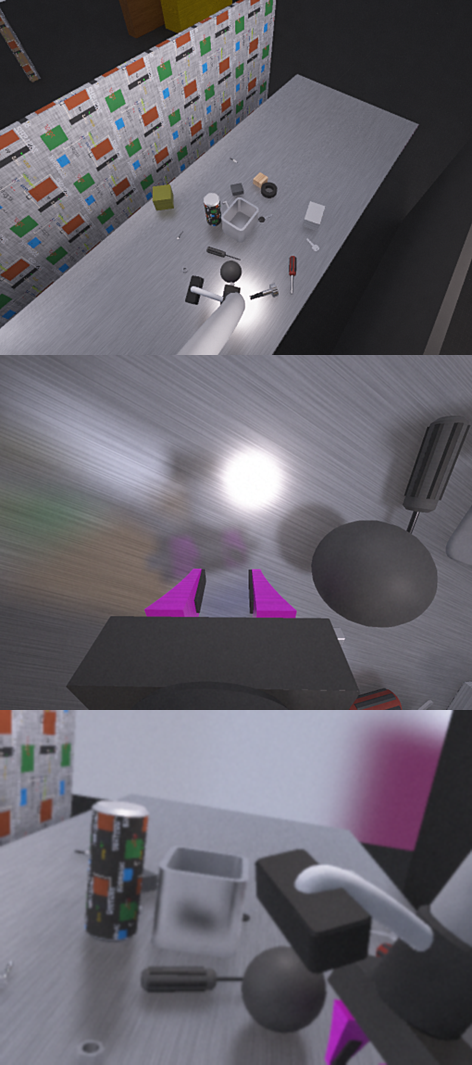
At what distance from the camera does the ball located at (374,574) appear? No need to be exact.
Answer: Looks like 10 centimetres.
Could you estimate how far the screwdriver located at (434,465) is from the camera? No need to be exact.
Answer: That's 14 centimetres.
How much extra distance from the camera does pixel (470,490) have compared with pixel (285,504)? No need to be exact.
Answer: I'd say 3 centimetres.
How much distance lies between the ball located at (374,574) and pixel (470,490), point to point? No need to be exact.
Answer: They're about 16 centimetres apart.
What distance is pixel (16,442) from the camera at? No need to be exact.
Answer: That's 10 centimetres.
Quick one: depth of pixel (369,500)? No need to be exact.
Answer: The camera is 16 centimetres from pixel (369,500).
